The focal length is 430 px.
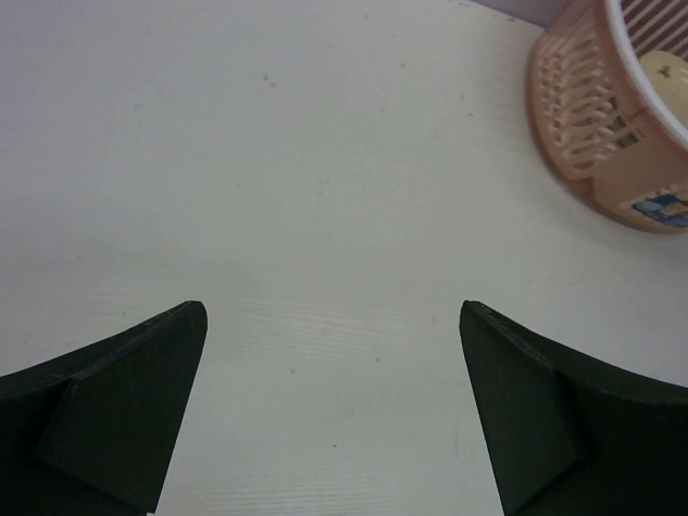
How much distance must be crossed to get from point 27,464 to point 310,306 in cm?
33.7

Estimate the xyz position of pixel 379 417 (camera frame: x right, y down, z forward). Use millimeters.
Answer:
(34, 150, 395)

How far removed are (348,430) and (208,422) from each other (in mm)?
123

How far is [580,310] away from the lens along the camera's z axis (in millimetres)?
507

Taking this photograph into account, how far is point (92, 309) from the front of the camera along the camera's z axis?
13.67 inches

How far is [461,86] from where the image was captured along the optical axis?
55.2 cm

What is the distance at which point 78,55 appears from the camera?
40.2 centimetres

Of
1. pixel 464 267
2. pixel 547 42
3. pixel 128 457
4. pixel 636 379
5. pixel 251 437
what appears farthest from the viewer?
pixel 547 42

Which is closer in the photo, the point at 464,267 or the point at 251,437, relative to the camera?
the point at 251,437

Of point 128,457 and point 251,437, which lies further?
point 251,437

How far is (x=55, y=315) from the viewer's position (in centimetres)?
33.8

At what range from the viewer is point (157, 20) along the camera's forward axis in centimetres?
43.8

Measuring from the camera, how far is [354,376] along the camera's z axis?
1.308 ft

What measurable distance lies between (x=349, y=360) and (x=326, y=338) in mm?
30

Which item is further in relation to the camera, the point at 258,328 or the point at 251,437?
the point at 258,328

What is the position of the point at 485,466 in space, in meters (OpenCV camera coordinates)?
(0.140, 0.207, 0.413)

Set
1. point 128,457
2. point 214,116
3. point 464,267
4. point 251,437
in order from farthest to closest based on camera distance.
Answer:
point 464,267 → point 214,116 → point 251,437 → point 128,457

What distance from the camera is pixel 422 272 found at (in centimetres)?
45.3

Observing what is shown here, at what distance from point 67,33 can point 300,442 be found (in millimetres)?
438

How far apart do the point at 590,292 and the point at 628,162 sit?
16.1cm

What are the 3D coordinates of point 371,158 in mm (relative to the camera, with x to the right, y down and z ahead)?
(30, -111, 475)

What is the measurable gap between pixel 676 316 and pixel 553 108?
1.063ft

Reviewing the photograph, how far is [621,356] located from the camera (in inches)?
19.94
